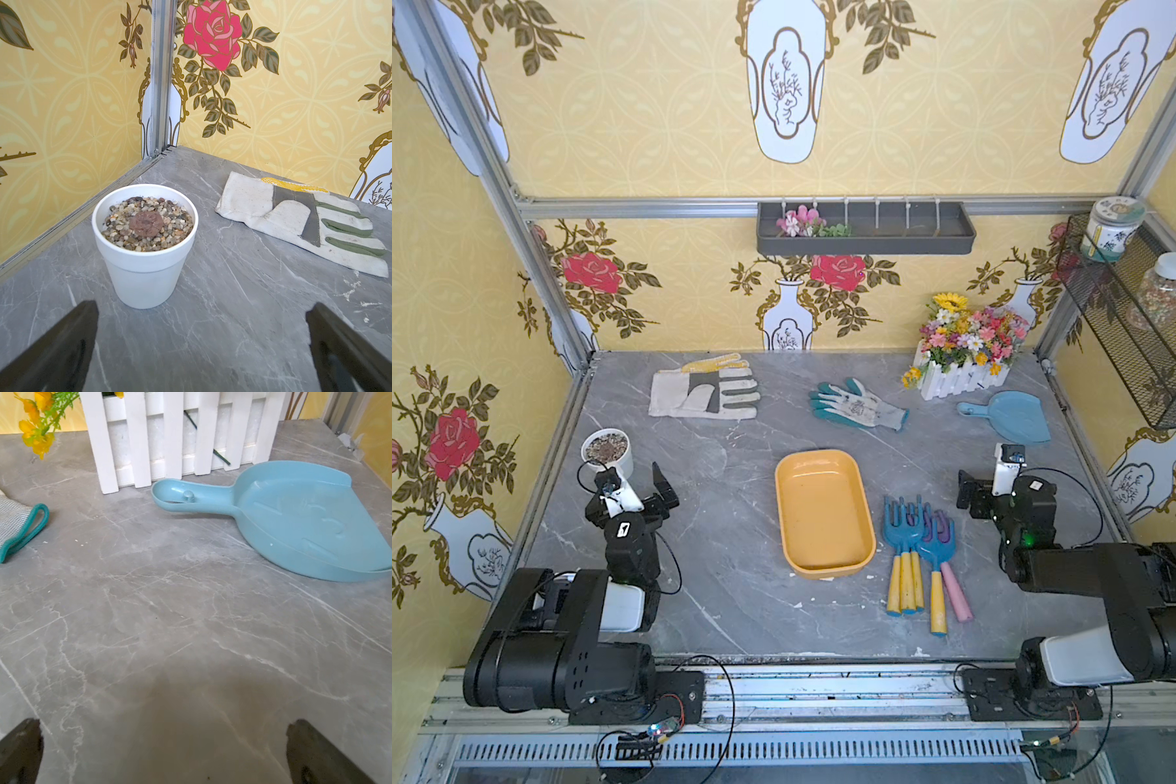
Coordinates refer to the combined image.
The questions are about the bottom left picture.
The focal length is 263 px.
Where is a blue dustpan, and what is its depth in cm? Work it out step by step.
Pixel: (299, 518)
Opposite edges: (164, 479), (386, 540)
Size in the image = √((386 − 164)² + (540 − 479)²) = 230 px
Real size ≈ 20.5 cm
Distance from the camera = focal length × real size ÷ size in the image = 263 × 20.5 ÷ 230 = 23.4 cm
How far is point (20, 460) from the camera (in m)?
0.349
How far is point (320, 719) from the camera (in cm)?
15.2
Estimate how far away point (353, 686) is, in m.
0.163
